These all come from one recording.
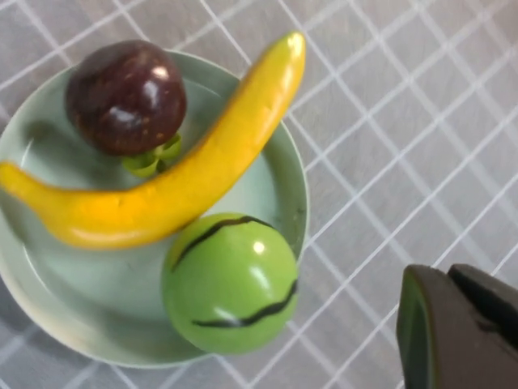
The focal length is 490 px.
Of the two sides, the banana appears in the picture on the left.
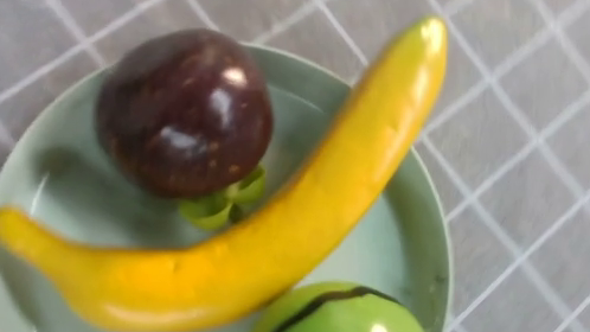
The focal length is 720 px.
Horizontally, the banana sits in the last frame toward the left.
